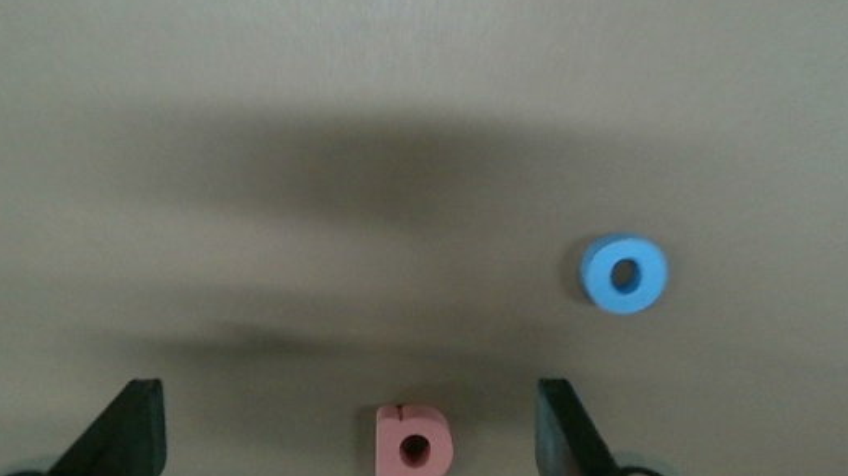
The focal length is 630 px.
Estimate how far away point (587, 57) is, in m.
0.191
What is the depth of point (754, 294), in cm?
20.5
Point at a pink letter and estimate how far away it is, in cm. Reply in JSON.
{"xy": [413, 436], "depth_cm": 21.0}
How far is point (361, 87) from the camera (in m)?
0.190
